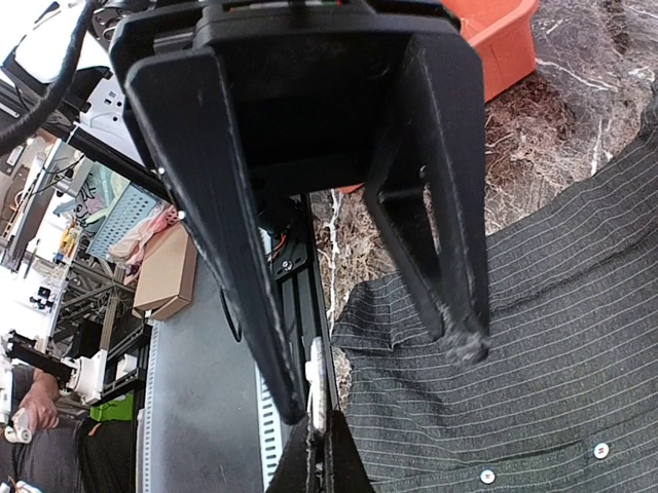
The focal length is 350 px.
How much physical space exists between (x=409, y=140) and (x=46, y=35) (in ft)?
1.040

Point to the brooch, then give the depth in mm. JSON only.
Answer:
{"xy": [316, 376], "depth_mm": 96}

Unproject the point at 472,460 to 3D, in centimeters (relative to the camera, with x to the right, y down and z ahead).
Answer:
(12.2, 17.0, 22.8)

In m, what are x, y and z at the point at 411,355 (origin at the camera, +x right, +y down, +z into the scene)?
(0.084, 0.100, 0.306)

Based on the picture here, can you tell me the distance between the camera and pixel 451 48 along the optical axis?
0.073 m

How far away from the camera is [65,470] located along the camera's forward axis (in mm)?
608

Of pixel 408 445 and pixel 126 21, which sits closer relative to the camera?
pixel 126 21

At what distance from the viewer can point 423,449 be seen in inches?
10.27

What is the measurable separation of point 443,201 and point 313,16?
5.3 centimetres

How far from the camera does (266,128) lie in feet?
0.321

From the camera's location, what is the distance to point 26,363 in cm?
69.1

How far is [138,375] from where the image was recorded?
0.668 m

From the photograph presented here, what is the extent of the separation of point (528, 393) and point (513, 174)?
0.215 meters

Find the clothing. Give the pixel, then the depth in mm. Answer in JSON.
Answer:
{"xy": [535, 349], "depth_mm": 239}

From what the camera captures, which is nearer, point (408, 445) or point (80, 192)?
point (408, 445)

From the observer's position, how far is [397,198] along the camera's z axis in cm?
11.4

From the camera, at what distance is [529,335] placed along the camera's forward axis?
24.7 cm

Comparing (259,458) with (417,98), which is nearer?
(417,98)

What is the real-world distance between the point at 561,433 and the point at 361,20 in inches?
11.17
